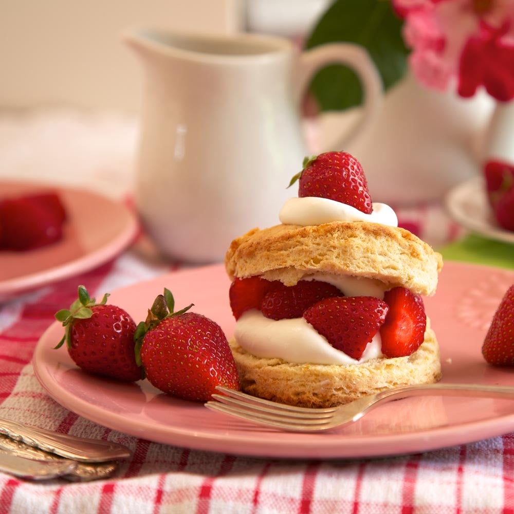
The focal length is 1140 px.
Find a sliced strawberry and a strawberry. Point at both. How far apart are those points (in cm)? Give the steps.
Sliced strawberry: pixel (348, 322), depth ~ 39.6 cm
Strawberry: pixel (184, 351), depth ~ 39.2 cm
Offset in the image plane ~ 5.8 cm
Depth offset = 39.6 - 39.2 = 0.4 cm
Total distance = sqrt(offset in the image plane**2 + depth offset**2) = sqrt(5.8**2 + 0.4**2) = 5.8 cm
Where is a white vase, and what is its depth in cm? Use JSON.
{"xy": [418, 142], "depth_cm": 68.7}
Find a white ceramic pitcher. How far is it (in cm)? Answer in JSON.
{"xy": [224, 131], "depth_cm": 58.0}
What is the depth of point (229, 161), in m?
0.58
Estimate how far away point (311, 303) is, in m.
0.41
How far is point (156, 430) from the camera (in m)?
0.36
